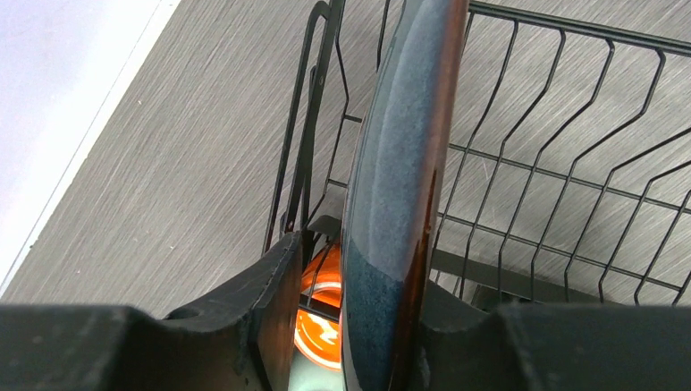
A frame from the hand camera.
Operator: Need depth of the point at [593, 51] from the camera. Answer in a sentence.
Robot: The distance between the lens and the point at [593, 51] is 301 mm.
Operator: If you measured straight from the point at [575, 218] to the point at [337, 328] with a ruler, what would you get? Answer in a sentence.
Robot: The distance separating the point at [575, 218] and the point at [337, 328] is roughly 220 mm.
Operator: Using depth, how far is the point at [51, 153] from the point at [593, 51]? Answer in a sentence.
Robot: Going straight from the point at [51, 153] to the point at [593, 51] covers 549 mm.
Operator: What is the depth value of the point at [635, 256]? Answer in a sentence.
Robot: Seen from the camera, the point at [635, 256] lies at a depth of 320 mm.
